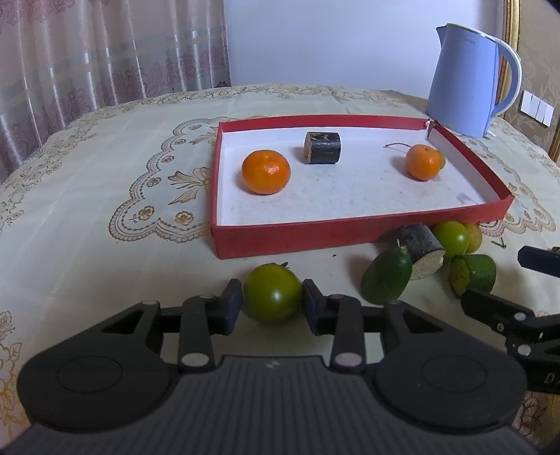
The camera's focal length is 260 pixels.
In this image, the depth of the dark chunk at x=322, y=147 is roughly 26 cm.
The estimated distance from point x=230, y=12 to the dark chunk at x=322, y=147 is 116 cm.
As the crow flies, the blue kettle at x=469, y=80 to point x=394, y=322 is 52 cm.
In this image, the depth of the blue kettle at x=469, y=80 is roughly 34 cm.
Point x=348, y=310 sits 9 cm from the camera.
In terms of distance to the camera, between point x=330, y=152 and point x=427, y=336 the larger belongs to point x=330, y=152.
